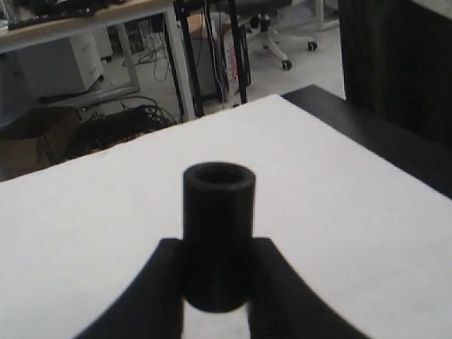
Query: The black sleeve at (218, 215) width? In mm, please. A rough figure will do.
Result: 17 millimeters.
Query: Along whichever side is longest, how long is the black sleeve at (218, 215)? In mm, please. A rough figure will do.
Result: 38 millimeters.
